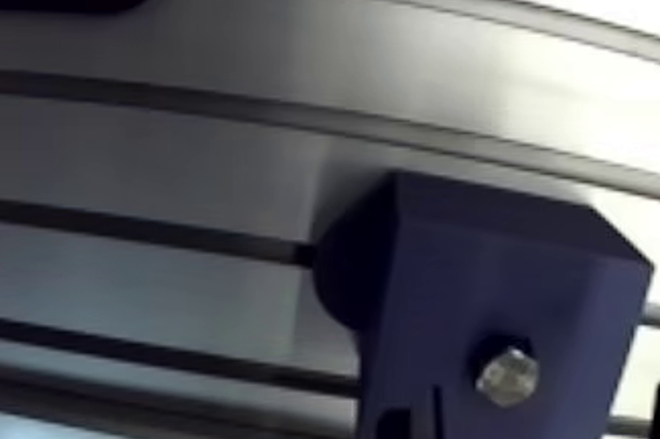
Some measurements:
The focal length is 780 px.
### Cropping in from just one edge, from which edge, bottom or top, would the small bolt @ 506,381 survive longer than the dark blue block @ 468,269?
Top.

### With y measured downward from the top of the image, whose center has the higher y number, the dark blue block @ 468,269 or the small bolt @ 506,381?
The small bolt.

